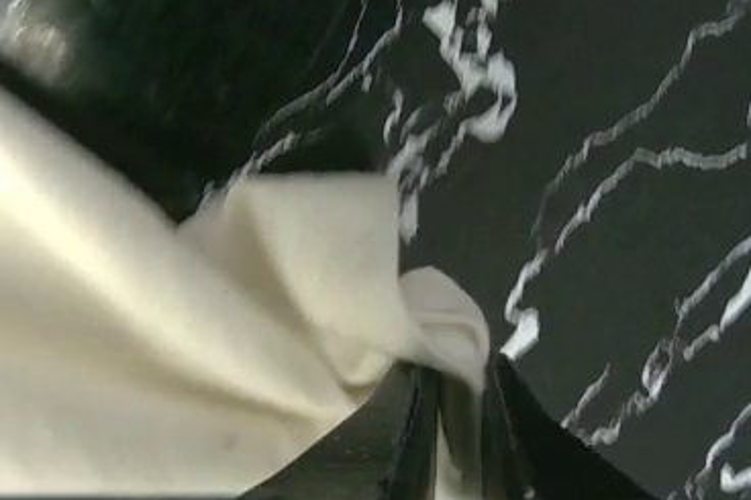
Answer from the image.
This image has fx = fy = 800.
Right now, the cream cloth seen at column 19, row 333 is 3.2 inches from the gripper tips.
